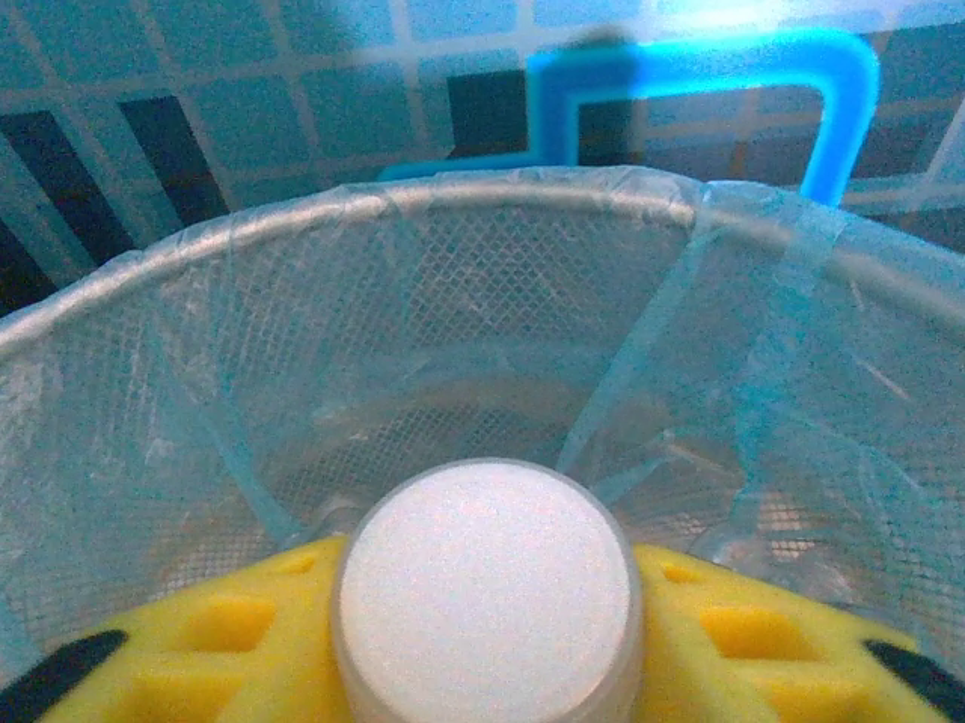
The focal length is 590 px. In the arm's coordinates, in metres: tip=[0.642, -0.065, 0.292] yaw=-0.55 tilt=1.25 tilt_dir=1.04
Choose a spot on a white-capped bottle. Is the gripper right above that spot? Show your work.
White-capped bottle: at (483, 580)
Where the gripper would land: (490, 576)
Gap right in the picture ≈ 0.000 m
Gap up in the picture ≈ -0.010 m
Picture right, in the arm's axes = (cos(yaw), sin(yaw)) = (cos(-0.55), sin(-0.55)) = (0.853, -0.523)
Picture up, in the arm's axes = (-sin(yaw), cos(yaw)) = (0.523, 0.853)
Move = gap right * picture right + gap up * picture up = 0.000 * (0.853, -0.523) + (-0.010) * (0.523, 0.853) = (-0.005, -0.009) m
Target = tip + move = (0.642, -0.065) + (-0.005, -0.009) = (0.637, -0.074) m
Length of the move = sqrt((-0.005)^2 + (-0.009)^2) = 0.010 m
Lined up (within 0.02 m)? 0.010 < 0.02, so yes
